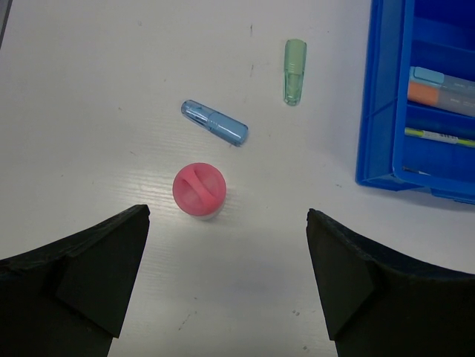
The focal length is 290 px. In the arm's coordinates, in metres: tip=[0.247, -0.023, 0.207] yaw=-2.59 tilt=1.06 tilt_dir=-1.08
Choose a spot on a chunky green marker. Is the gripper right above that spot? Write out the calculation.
Chunky green marker: pixel (295, 47)
Going straight down, the gripper lands at: (213, 224)
Offset right in the picture ≈ 0.098 m
Offset up in the picture ≈ 0.222 m
Picture right, in the arm's axes = (cos(yaw), sin(yaw)) = (cos(-2.59), sin(-2.59)) = (-0.852, -0.524)
Picture up, in the arm's axes = (-sin(yaw), cos(yaw)) = (0.524, -0.852)
Move = offset right * picture right + offset up * picture up = 0.098 * (-0.852, -0.524) + 0.222 * (0.524, -0.852) = (0.033, -0.240) m
Target = tip + move = (0.247, -0.023) + (0.033, -0.240) = (0.280, -0.263) m
Length of the move = sqrt(0.033^2 + (-0.240)^2) = 0.242 m
Lined up (within 0.02 m)? 0.242 >= 0.02, so no
